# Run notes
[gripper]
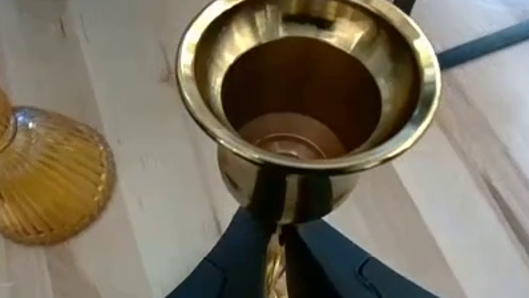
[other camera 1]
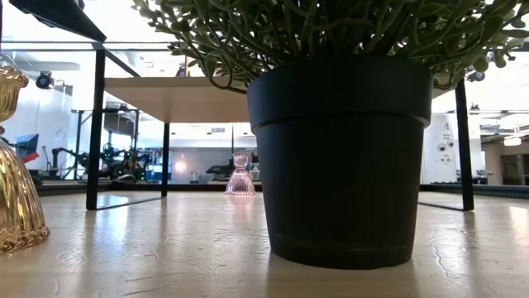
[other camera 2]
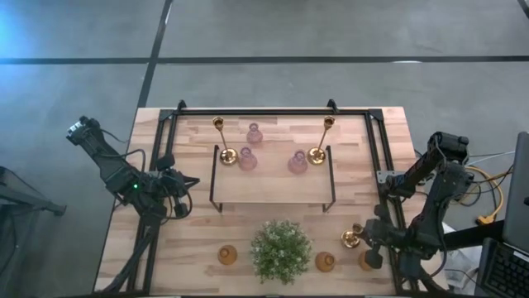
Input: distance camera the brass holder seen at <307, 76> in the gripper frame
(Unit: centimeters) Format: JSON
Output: {"result_cm": 9.8}
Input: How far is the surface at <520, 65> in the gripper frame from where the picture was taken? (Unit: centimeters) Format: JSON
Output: {"result_cm": 25.2}
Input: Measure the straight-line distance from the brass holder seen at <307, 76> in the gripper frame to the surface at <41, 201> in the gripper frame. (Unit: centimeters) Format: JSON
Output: {"result_cm": 15.0}
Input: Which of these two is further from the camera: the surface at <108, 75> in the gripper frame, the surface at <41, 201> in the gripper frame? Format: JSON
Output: {"result": "surface at <108, 75> in the gripper frame"}
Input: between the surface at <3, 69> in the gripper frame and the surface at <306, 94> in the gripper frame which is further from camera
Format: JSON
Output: {"result": "surface at <3, 69> in the gripper frame"}
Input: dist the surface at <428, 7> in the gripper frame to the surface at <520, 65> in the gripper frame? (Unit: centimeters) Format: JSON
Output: {"result_cm": 6.2}
